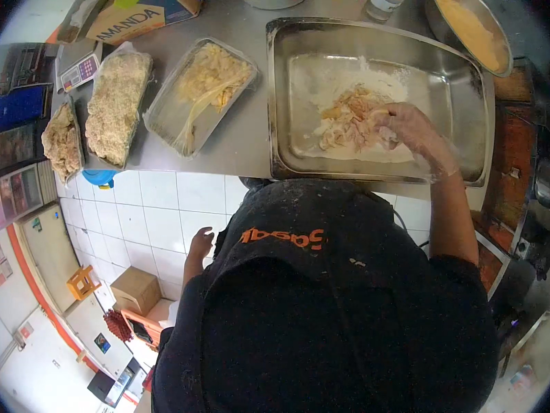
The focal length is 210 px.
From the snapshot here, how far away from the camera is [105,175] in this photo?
781 mm

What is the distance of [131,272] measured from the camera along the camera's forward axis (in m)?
1.635

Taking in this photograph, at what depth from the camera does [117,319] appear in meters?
1.602

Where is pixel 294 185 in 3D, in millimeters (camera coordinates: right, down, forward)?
(29, -32, 322)

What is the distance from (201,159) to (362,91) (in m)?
0.455

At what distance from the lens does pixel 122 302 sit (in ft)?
5.209

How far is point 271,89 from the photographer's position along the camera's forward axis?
34.9cm

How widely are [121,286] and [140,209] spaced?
786mm

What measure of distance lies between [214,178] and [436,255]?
135.9cm

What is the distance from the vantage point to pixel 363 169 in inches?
19.78

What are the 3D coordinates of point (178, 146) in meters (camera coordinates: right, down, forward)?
(-0.251, -0.158, 0.496)

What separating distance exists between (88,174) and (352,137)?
4.105 feet

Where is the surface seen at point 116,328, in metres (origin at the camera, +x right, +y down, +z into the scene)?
(-1.769, 1.343, 1.556)

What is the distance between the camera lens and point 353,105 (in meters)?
0.421

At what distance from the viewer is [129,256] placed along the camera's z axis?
1.903 meters

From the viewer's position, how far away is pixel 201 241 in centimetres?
63.5

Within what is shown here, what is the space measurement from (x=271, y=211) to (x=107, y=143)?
24.78 inches
